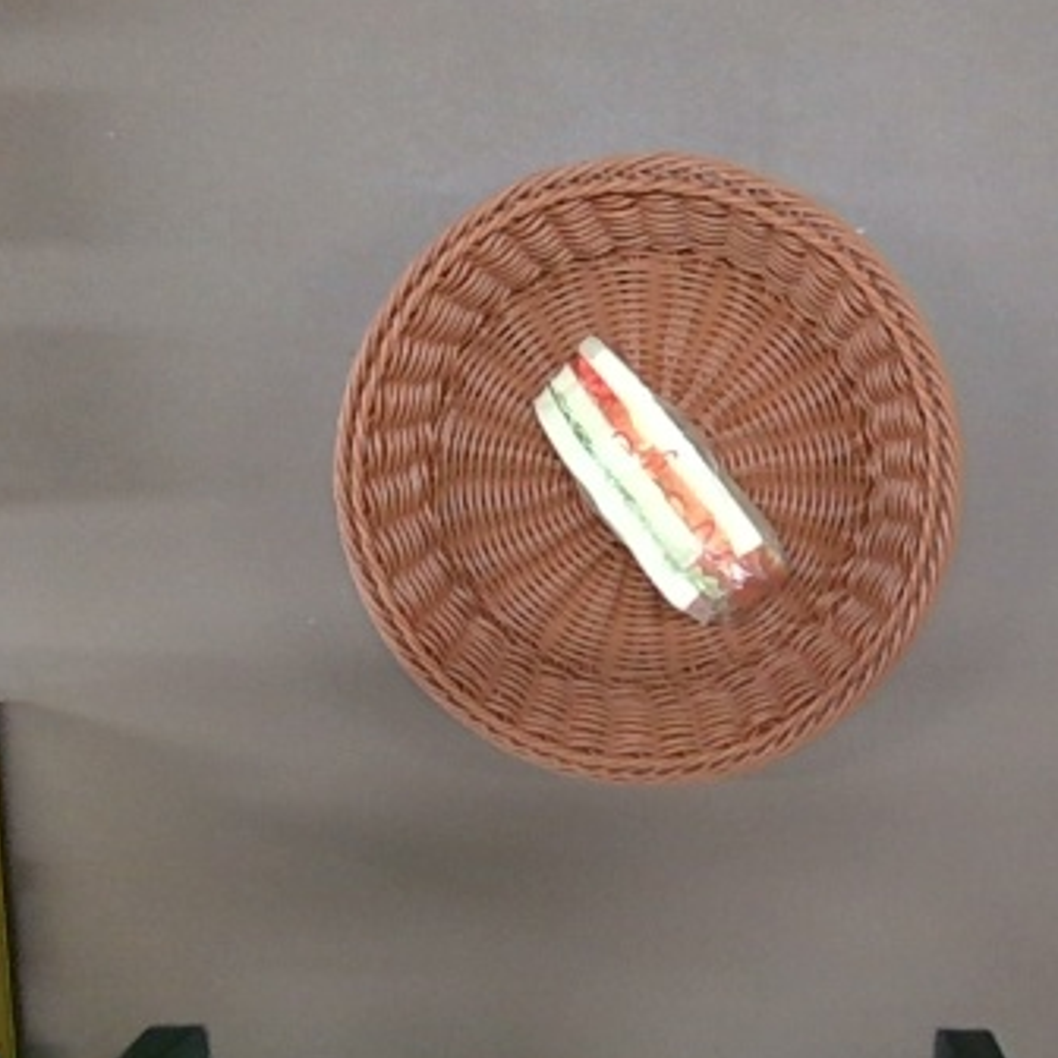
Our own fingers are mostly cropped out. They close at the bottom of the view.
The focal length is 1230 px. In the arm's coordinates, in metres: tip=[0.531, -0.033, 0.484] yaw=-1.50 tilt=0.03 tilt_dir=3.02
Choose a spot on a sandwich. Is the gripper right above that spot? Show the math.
Sandwich: pixel (659, 480)
Where the gripper would land: (648, 578)
Offset right in the image ≈ 0.008 m
Offset up in the image ≈ 0.054 m
Image right, in the arm's axes = (cos(yaw), sin(yaw)) = (cos(-1.50), sin(-1.50)) = (0.071, -0.997)
Image up, in the arm's axes = (-sin(yaw), cos(yaw)) = (0.997, 0.071)
Move = offset right × image right + offset up × image up = 0.008 × (0.071, -0.997) + 0.054 × (0.997, 0.071) = (0.054, -0.004) m
Target = tip + move = (0.531, -0.033) + (0.054, -0.004) = (0.585, -0.037) m
Length of the move = √(0.054² + (-0.004)²) = 0.054 m
Lined up (within 0.02 m)? 0.054 ≥ 0.02, so no
